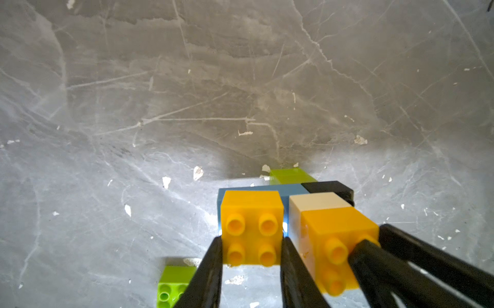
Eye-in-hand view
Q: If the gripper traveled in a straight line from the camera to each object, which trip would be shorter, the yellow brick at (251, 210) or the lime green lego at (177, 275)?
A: the yellow brick
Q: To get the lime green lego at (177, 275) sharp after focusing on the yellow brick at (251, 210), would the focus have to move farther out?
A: yes
